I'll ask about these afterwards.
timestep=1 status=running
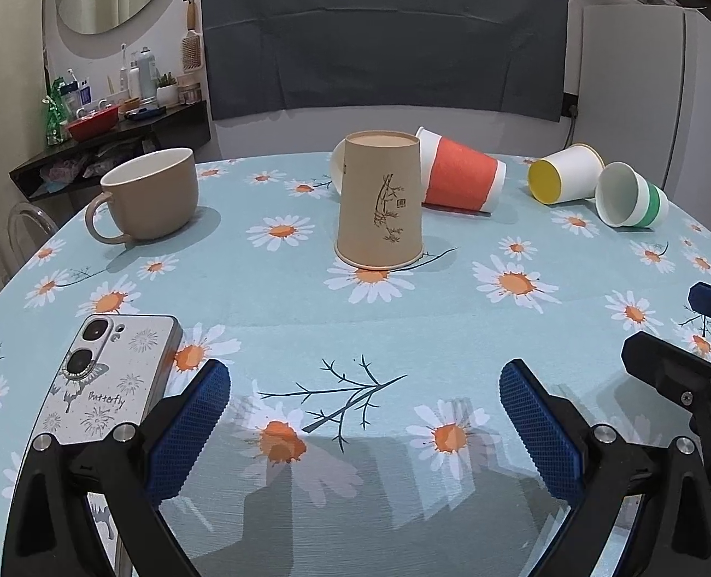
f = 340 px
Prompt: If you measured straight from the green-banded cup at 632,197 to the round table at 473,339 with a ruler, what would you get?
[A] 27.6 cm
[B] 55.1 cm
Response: A

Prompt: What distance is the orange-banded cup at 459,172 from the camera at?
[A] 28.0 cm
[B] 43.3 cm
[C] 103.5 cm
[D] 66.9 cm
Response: A

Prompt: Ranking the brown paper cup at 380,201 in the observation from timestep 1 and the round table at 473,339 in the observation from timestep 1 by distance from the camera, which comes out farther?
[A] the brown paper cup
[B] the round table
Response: A

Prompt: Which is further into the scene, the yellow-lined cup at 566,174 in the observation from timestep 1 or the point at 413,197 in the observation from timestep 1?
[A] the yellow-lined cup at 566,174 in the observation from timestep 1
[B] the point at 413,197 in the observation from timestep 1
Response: A

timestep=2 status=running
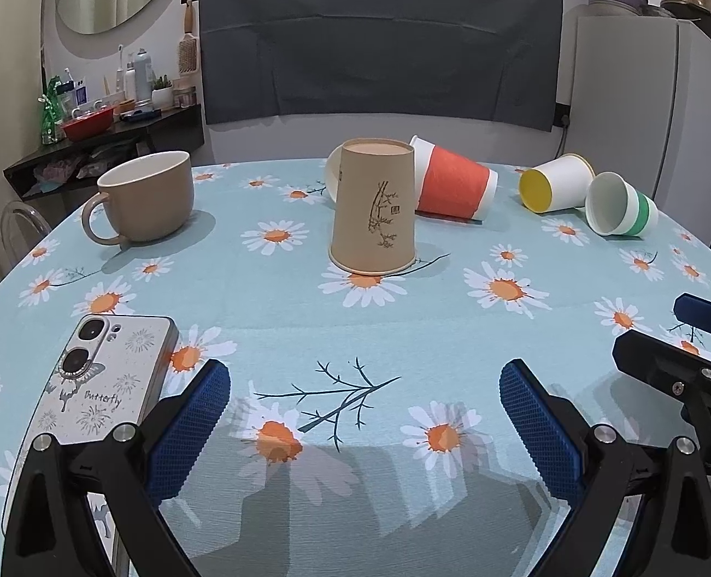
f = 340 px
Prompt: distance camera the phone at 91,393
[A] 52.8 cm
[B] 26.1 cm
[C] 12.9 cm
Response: C

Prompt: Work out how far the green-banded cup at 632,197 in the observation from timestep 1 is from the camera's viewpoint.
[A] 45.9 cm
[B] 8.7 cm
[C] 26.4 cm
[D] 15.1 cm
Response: C

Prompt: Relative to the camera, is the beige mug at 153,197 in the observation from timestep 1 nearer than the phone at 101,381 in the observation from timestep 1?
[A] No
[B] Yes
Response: A

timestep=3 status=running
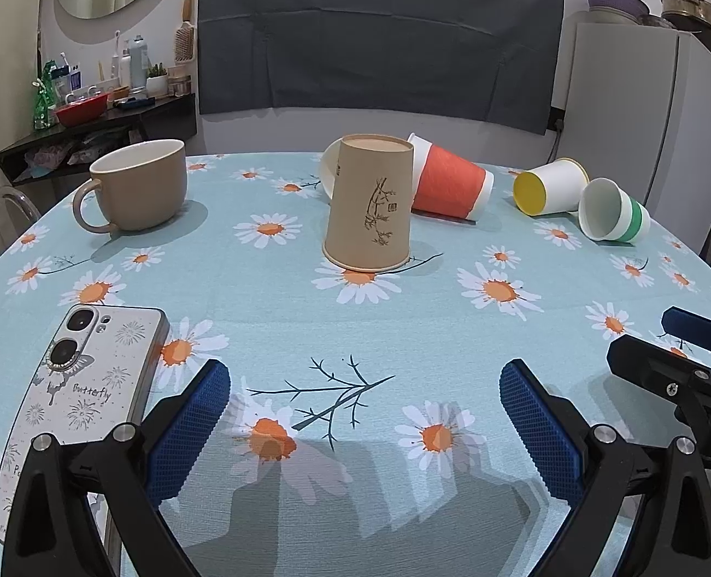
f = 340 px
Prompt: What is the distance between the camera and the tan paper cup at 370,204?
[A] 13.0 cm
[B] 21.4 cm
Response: B

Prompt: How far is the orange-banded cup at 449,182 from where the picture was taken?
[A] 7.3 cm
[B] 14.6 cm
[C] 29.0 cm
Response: C

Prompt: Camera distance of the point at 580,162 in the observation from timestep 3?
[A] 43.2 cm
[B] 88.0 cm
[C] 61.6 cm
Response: B

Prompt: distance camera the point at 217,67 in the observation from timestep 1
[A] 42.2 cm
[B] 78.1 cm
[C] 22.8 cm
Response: B

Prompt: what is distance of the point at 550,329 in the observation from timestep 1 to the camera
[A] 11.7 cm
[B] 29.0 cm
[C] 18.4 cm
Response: C

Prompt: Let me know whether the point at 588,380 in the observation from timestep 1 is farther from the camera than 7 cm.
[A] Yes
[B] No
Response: A

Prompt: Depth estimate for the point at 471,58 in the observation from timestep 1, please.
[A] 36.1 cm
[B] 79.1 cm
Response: B

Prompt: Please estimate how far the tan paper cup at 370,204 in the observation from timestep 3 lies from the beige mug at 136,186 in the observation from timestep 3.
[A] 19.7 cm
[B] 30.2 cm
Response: A

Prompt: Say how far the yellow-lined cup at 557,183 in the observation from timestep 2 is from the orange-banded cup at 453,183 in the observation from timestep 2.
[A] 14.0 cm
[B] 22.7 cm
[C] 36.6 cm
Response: A

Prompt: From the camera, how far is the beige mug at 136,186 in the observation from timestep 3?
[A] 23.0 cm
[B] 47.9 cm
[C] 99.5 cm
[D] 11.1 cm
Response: A

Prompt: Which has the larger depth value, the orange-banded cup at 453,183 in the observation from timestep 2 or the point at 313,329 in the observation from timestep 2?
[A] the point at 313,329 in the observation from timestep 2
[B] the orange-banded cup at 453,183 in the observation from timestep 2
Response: B

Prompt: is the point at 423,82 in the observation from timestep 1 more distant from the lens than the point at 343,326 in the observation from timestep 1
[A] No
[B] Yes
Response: B

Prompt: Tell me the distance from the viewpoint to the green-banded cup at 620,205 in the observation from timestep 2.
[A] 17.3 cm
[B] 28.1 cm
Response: B

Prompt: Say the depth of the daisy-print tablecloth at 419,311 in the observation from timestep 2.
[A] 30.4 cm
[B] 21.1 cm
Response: B

